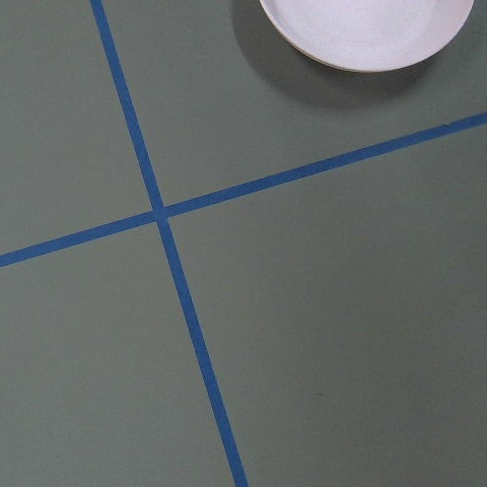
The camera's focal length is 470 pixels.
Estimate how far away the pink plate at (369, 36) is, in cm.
40.7
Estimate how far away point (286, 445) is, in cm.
38.9
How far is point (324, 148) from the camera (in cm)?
41.8
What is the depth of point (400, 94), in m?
0.42
